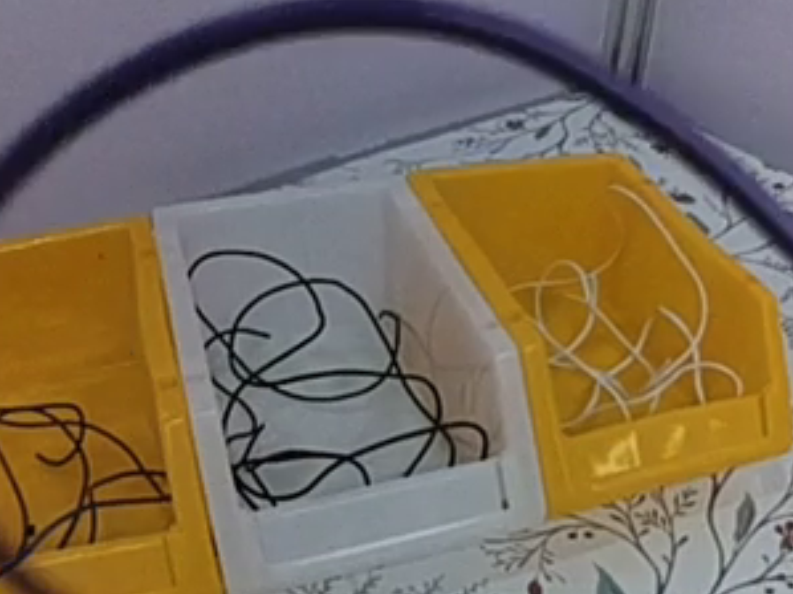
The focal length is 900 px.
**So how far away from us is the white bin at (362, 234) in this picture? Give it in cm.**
41.3 cm

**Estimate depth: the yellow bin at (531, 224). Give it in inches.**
17.7 in

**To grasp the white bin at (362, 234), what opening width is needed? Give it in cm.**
11.7 cm

